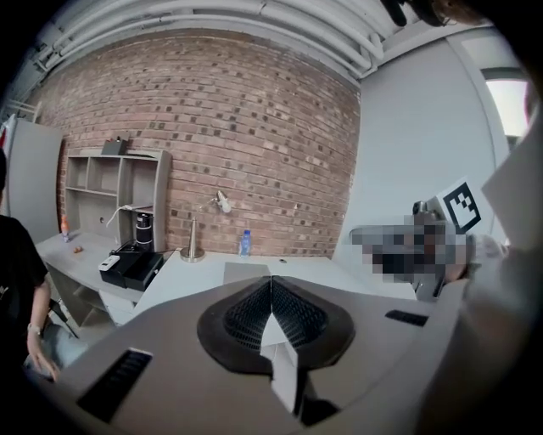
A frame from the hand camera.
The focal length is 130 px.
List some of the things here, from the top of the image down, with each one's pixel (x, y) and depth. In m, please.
- blue water bottle: [244, 246]; 0.791 m
- gray mat: [233, 272]; 0.593 m

